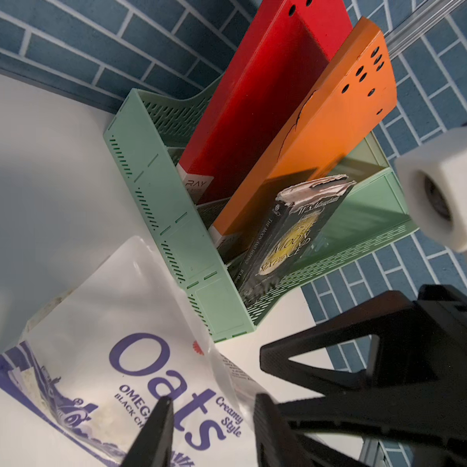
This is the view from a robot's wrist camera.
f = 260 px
remaining TCP advance to the green rack at x=361, y=224 (millimetres): 355
the green rack at x=361, y=224 left or right of hand: right
